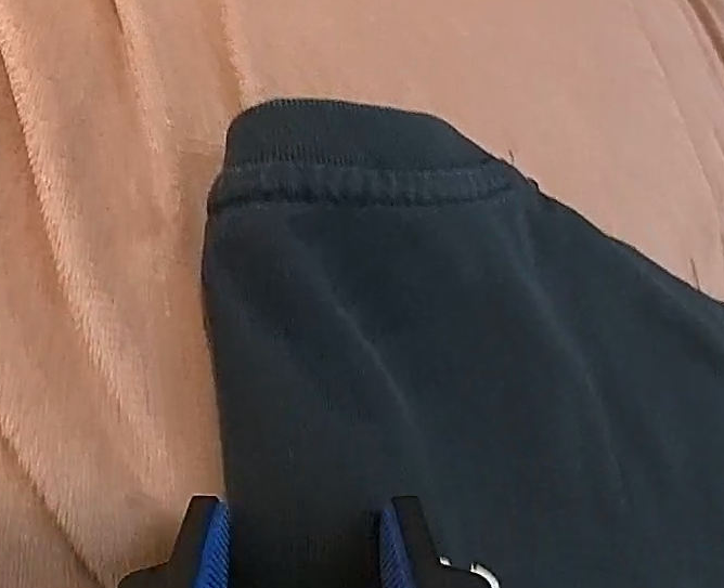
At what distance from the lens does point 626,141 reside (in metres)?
0.298

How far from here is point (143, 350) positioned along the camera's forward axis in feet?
0.408

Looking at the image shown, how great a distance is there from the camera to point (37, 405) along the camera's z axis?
10.8cm

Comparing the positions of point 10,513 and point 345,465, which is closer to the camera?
point 10,513

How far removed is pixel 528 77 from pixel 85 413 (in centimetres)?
22.0

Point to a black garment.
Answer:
(460,349)

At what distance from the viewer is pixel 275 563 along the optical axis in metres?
0.109

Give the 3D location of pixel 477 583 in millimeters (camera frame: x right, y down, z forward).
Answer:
(17, 41, 88)

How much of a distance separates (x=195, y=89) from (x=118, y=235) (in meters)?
0.047

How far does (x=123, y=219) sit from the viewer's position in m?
0.131

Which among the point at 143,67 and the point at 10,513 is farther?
the point at 143,67

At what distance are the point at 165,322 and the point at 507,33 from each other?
0.206m

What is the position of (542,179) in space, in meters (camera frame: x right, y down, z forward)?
(0.066, -0.042, 0.236)

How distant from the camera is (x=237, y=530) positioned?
0.358ft

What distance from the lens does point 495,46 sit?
0.254 meters

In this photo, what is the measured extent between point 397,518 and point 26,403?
0.068 m

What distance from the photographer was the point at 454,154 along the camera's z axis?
160mm

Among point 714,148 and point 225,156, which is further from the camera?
point 714,148
